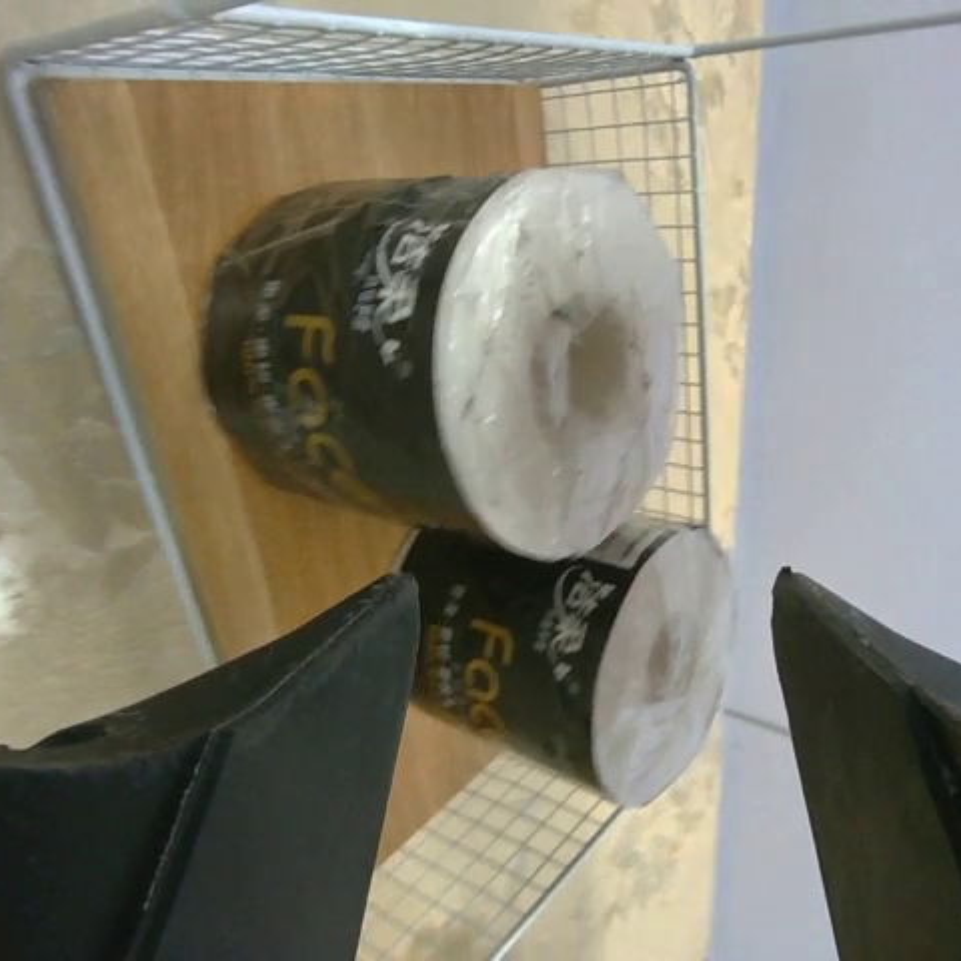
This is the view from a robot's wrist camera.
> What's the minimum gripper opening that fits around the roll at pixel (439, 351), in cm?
8.4 centimeters
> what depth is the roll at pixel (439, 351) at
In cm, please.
16.6 centimeters
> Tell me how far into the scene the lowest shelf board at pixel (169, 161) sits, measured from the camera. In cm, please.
20.8 centimeters
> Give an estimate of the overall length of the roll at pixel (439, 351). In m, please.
0.133 meters
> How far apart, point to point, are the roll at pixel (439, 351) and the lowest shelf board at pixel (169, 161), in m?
0.109 meters
